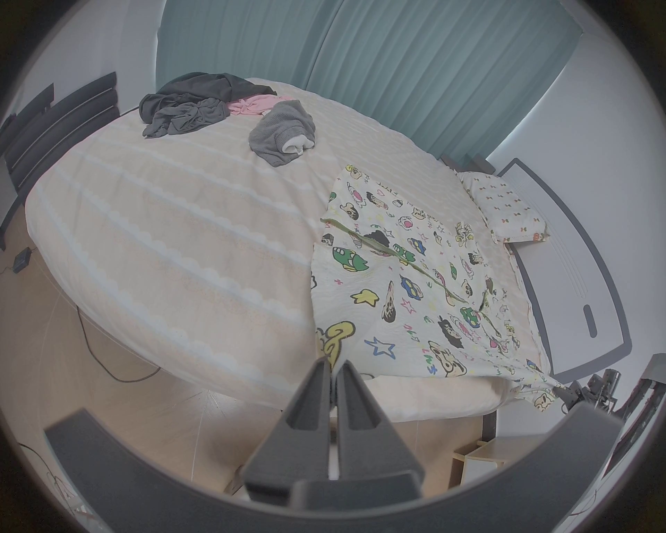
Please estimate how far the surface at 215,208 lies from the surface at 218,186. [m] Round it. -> About 0.05m.
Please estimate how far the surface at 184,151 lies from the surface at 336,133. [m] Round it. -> About 0.51m.
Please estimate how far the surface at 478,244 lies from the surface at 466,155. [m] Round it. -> About 1.41m.
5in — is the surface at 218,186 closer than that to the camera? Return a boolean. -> False
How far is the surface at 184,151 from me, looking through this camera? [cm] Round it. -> About 27cm.
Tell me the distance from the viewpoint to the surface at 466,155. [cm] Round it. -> About 128cm.
